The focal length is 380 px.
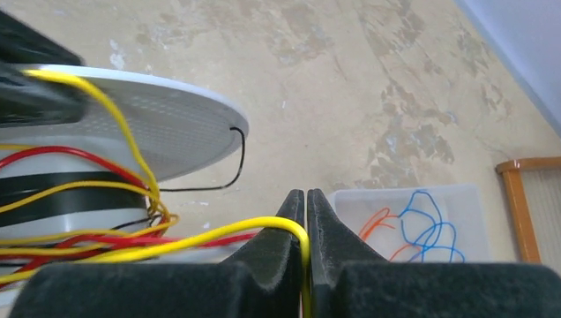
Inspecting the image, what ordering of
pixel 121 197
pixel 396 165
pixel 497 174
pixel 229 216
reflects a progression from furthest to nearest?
pixel 497 174 → pixel 396 165 → pixel 229 216 → pixel 121 197

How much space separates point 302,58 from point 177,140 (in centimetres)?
30.9

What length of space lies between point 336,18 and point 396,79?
0.361 ft

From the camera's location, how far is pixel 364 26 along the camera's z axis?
0.491 metres

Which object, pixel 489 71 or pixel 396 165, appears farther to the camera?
pixel 489 71

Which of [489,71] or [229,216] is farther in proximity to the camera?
[489,71]

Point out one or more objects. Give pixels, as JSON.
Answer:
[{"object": "yellow cable", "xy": [228, 230]}]

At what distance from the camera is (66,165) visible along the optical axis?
154mm

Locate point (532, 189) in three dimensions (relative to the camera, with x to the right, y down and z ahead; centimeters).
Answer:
(33.7, 4.1, 48.4)

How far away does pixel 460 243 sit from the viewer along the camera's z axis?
0.426 meters

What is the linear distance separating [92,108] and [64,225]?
48mm

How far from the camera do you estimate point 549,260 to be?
0.464 m

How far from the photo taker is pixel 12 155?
5.78 inches

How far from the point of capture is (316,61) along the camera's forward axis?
0.460 metres

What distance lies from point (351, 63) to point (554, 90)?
319 millimetres

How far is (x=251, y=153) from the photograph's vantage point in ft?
1.353

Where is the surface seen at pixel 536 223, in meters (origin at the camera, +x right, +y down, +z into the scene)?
(0.334, 0.085, 0.472)

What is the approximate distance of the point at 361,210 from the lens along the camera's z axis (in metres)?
0.420
